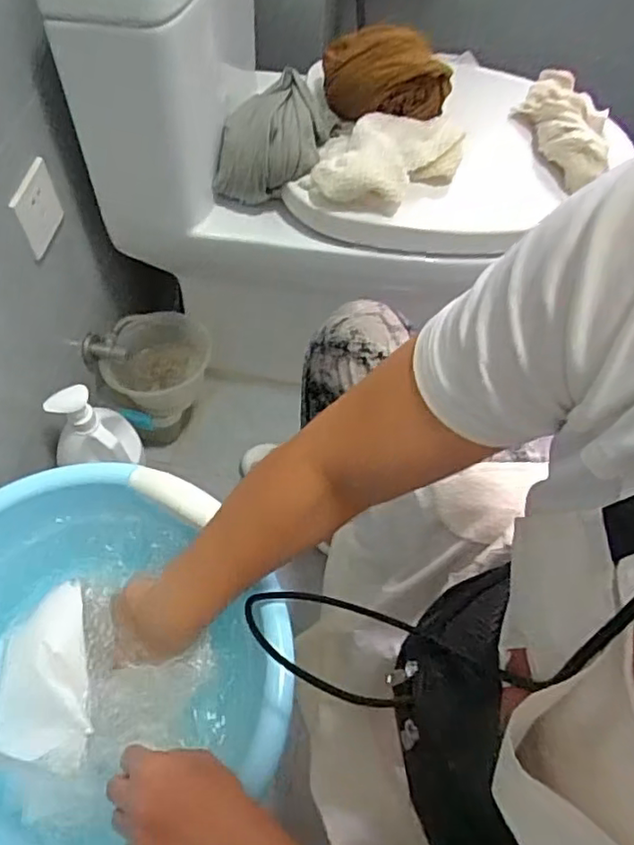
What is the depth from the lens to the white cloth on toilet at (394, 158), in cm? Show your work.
Opposite edges: (318, 160), (457, 168)
Actual size across the view: about 17.1 cm
Size in the image = sqrt((457 - 318)^2 + (168 - 160)^2) = 139 px
Focal length: about 620 px
Depth = focal length * actual size / size in the image = 620 * 17.1 / 139 = 76.3 cm
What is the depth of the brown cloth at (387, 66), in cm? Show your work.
Opposite edges: (322, 72), (452, 72)
Actual size across the view: about 16.5 cm
Size in the image = 452 - 322 = 130 px
Depth = focal length * actual size / size in the image = 620 * 16.5 / 130 = 78.7 cm
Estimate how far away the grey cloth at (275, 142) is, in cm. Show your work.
Opposite edges: (212, 189), (326, 101)
Actual size across the view: about 18.9 cm
Size in the image = sqrt((326 - 212)^2 + (189 - 101)^2) = 144 px
Depth = focal length * actual size / size in the image = 620 * 18.9 / 144 = 81.4 cm
